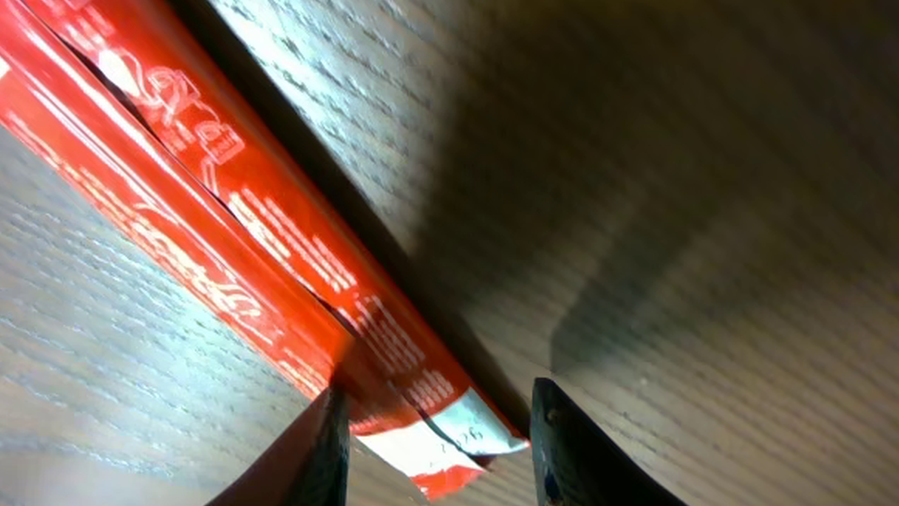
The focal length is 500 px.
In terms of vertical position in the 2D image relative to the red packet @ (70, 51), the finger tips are further down.
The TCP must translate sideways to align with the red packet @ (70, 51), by 4.4 cm left.
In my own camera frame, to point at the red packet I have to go up.
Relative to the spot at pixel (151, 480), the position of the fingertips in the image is higher.
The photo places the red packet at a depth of 6.2 cm.
